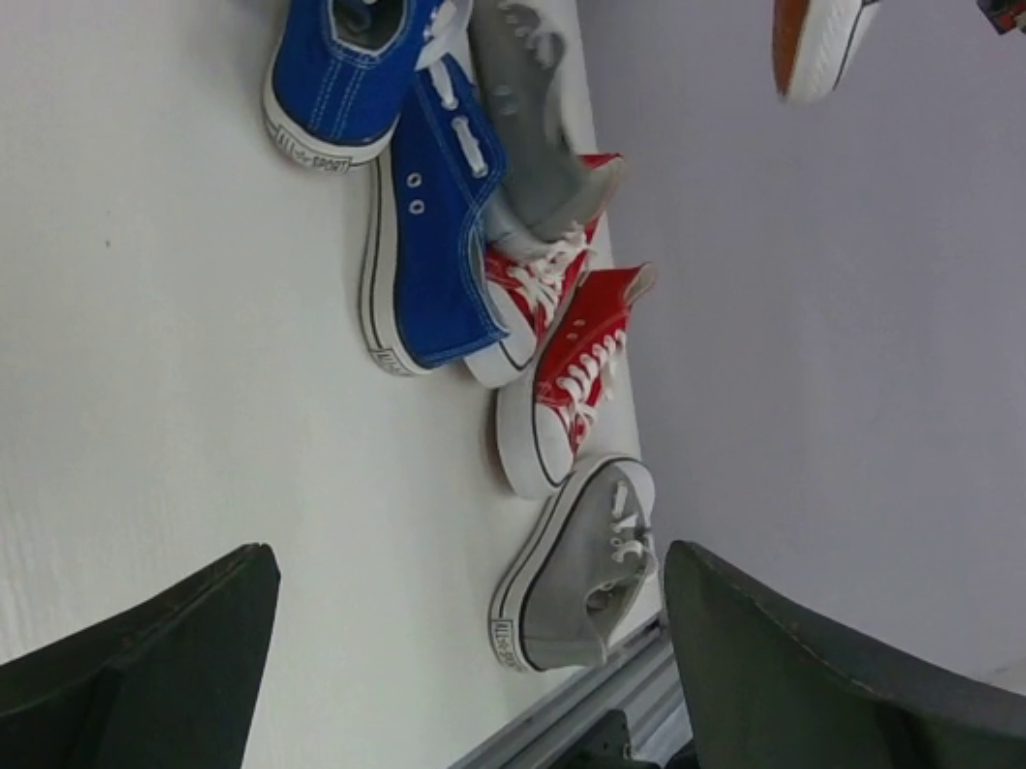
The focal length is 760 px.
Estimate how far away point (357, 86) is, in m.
0.349
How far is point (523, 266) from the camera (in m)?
0.516
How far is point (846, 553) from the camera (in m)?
0.736
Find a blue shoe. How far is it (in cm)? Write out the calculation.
Location: (424, 308)
Endpoints: (432, 66), (432, 367)
Size in pixels = 367 - 66 = 301 px
Actual size ≈ 17.7 cm
Depth = focal length · actual size / size in pixels = 760 · 17.7 / 301 = 44.7 cm
